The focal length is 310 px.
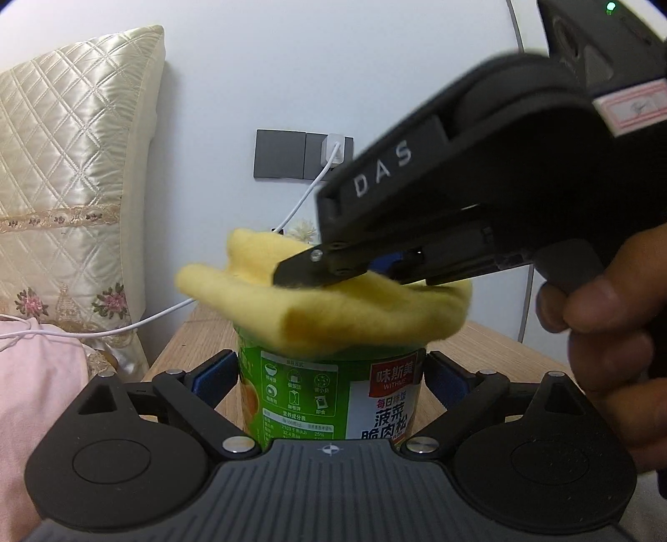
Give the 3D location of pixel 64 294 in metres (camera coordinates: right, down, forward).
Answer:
(-0.375, 0.022, 0.318)

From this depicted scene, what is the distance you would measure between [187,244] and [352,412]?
458mm

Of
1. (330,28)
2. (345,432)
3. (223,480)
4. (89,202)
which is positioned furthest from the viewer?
(330,28)

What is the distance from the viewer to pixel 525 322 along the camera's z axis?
64.2 centimetres

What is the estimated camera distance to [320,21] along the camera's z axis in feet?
1.48

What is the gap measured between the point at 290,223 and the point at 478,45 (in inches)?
24.61

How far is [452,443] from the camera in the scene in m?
0.06

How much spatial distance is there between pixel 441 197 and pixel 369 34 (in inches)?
24.38

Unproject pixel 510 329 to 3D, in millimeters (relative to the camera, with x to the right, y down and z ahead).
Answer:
(425, 120, 650)

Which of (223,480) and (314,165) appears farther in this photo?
(314,165)

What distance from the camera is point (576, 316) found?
72 millimetres

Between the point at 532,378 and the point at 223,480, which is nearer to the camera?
the point at 223,480

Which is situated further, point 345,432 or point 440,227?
point 345,432

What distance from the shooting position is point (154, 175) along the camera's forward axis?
44.6 centimetres

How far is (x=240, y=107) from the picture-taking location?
0.46 meters

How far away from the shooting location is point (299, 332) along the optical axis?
0.11 m

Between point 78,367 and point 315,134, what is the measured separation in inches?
19.32

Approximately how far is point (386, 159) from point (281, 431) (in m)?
0.11

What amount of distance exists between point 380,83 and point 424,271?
0.52 metres

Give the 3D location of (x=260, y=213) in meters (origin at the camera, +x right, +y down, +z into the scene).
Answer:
(-0.118, -0.109, 0.501)

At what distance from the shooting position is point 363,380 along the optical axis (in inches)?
4.42

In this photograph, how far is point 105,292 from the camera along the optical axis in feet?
1.14

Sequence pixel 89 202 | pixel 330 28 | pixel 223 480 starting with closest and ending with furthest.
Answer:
pixel 223 480
pixel 89 202
pixel 330 28
